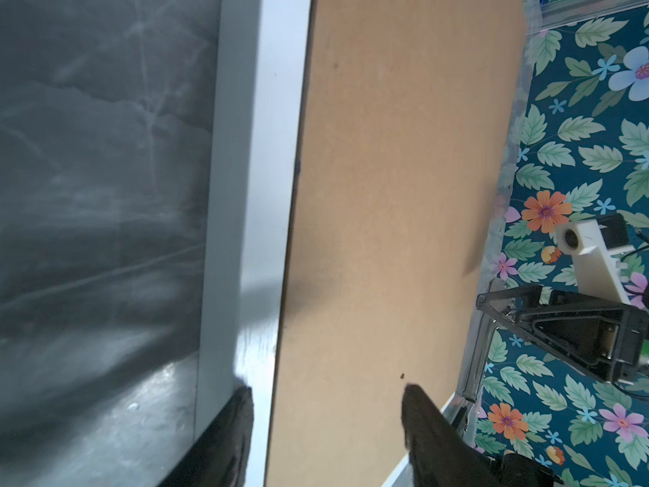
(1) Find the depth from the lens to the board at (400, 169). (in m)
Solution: The camera is 0.141 metres from the board at (400, 169).
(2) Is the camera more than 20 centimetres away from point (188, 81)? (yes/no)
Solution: No
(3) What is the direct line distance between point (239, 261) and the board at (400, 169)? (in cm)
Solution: 9.4 centimetres or so.
